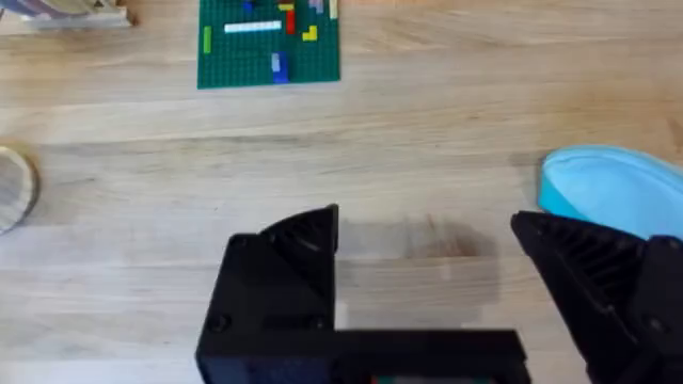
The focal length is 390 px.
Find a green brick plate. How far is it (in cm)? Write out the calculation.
Position in the image: (270, 40)
Endpoints: (197, 44), (339, 44)
Size in pixels = 339 - 197 = 142 px
Actual size ≈ 16.7 cm
Depth = focal length * actual size / size in pixels = 390 * 16.7 / 142 = 45.9 cm
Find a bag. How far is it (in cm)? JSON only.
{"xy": [608, 192], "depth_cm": 33.8}
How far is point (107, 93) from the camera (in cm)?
45.2
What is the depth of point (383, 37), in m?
0.443
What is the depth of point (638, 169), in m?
0.309
